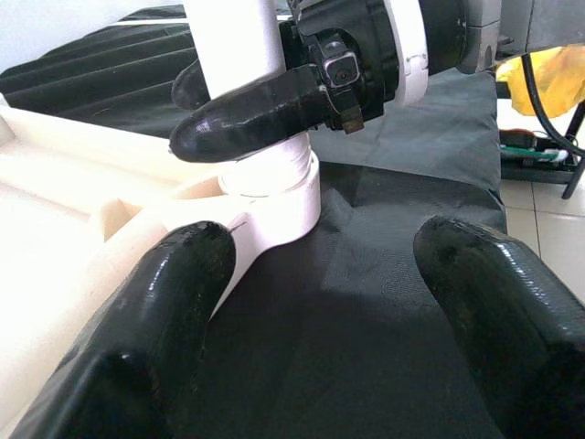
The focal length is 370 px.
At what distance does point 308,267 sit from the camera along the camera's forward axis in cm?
20.5

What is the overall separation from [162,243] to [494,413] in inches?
2.96

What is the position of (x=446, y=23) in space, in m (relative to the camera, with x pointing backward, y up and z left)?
(-0.144, 0.075, -0.058)

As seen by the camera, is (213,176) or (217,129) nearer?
(217,129)

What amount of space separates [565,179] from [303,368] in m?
1.11

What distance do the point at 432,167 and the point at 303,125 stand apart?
139mm

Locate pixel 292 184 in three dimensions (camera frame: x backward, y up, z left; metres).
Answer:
(-0.199, 0.018, 0.002)

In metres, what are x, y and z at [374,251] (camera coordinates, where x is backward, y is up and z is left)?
(-0.204, -0.019, -0.042)

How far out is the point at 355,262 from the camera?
0.660 feet

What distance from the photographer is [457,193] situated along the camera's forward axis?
0.23 m

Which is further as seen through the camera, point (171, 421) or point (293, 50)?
point (293, 50)

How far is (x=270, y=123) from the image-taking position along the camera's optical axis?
14.7cm

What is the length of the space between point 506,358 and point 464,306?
0.044 feet

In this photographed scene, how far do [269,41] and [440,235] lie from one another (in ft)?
0.33

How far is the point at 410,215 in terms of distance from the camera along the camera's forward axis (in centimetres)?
22.3

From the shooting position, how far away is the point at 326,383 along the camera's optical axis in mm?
154

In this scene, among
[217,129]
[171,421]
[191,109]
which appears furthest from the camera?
[191,109]

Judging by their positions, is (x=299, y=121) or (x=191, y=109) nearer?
(x=299, y=121)

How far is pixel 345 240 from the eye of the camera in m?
0.21

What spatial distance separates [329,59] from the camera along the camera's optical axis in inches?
5.39

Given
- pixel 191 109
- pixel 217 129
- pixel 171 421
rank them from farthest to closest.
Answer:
pixel 191 109, pixel 217 129, pixel 171 421

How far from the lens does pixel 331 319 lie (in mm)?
177

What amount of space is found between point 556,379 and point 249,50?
0.14m
